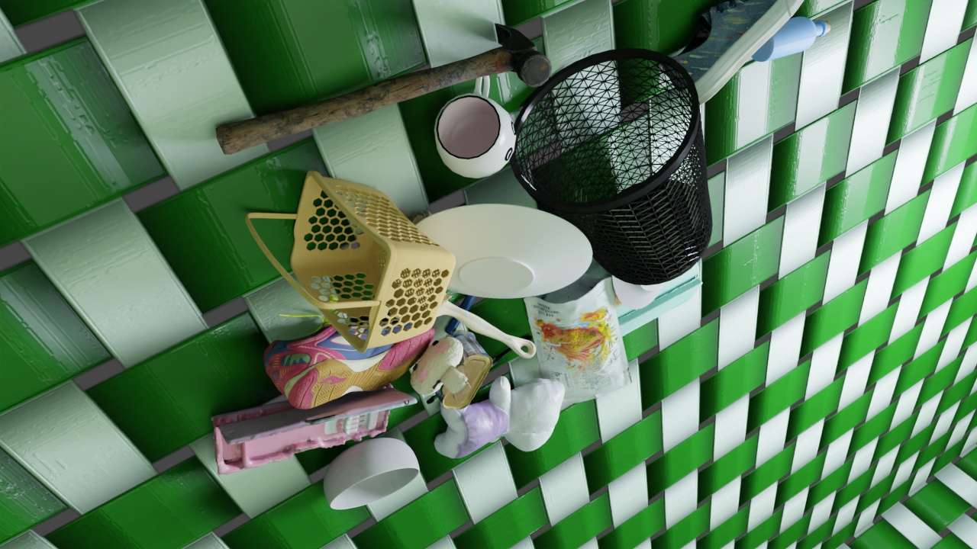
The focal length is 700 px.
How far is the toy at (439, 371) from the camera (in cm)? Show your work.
Edges: (451, 336), (451, 393)
True size across the line of sight ≈ 7.5 cm
Size in pixels = 393 - 336 = 57 px
Depth = focal length × true size / size in pixels = 700 × 7.5 / 57 = 92.1 cm
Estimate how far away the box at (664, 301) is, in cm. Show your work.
Edges: (618, 321), (700, 277)
True size across the line of sight ≈ 15.2 cm
Size in pixels = √((700 - 618)² + (321 - 277)²) = 93 px
Depth = focal length × true size / size in pixels = 700 × 15.2 / 93 = 114.4 cm
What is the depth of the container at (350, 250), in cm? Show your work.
Edges: (301, 195), (432, 326)
True size across the line of sight ≈ 19.4 cm
Size in pixels = √((432 - 301)² + (326 - 195)²) = 185 px
Depth = focal length × true size / size in pixels = 700 × 19.4 / 185 = 73.4 cm
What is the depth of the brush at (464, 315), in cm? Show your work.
Edges: (420, 276), (525, 358)
True size across the line of sight ≈ 17.9 cm
Size in pixels = √((525 - 420)² + (358 - 276)²) = 133 px
Depth = focal length × true size / size in pixels = 700 × 17.9 / 133 = 94.2 cm
